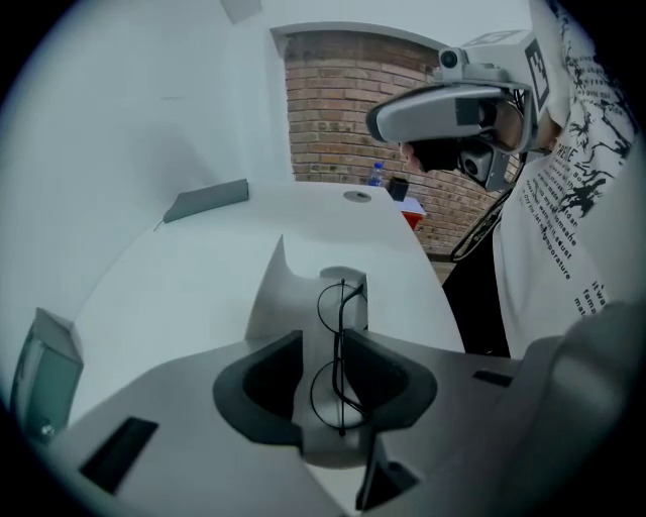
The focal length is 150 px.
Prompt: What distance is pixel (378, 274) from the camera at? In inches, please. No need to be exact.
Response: 7 in

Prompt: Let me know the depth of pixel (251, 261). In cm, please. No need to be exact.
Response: 20 cm

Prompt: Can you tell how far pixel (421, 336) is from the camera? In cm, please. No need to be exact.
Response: 13 cm

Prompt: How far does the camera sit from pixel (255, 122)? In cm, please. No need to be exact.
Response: 54 cm

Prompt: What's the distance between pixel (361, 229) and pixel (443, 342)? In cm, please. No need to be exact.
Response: 20 cm

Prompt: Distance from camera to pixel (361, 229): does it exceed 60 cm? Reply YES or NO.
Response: NO

